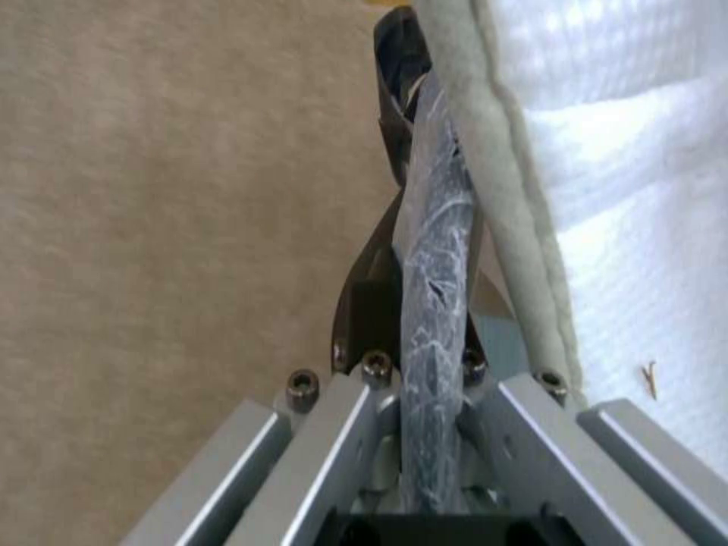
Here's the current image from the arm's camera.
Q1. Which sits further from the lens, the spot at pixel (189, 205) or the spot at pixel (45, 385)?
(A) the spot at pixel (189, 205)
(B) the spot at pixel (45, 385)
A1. (A) the spot at pixel (189, 205)

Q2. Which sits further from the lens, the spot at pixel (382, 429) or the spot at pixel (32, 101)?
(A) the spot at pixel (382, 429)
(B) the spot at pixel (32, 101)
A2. (B) the spot at pixel (32, 101)

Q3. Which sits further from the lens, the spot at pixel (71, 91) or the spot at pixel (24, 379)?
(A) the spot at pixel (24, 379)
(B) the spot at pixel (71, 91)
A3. (B) the spot at pixel (71, 91)

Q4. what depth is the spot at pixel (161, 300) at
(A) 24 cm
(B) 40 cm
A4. (B) 40 cm

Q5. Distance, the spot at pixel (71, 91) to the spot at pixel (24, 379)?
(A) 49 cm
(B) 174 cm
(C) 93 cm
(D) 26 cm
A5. (D) 26 cm

